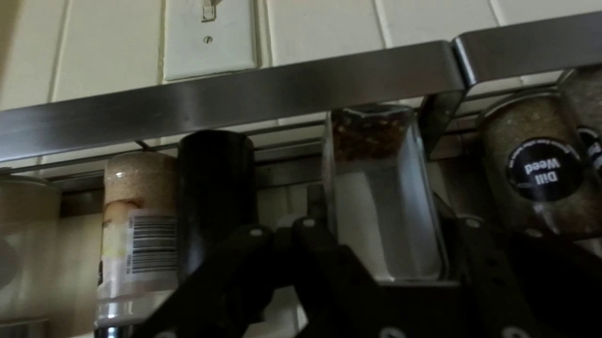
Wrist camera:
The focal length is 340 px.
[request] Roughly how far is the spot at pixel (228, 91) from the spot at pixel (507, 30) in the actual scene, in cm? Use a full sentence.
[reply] The Euclidean distance from the spot at pixel (228, 91) to the spot at pixel (507, 30) measures 12.2 centimeters.
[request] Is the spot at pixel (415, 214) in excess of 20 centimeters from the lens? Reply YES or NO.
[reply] NO.
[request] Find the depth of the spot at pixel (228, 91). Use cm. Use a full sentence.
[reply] The z-distance from the camera to the spot at pixel (228, 91) is 14.8 centimeters.
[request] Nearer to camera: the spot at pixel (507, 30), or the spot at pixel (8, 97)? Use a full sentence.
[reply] Measured from the camera, the closer of the spot at pixel (507, 30) and the spot at pixel (8, 97) is the spot at pixel (507, 30).
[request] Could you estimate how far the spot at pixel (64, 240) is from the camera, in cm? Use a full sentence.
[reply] From where the picture was taken, the spot at pixel (64, 240) is about 22.2 centimeters away.
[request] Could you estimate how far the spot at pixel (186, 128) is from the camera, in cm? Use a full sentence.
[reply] The spot at pixel (186, 128) is at a depth of 14.5 centimeters.
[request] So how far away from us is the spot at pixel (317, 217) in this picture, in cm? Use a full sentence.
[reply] Along the camera's viewing axis, the spot at pixel (317, 217) is 13.5 centimeters out.
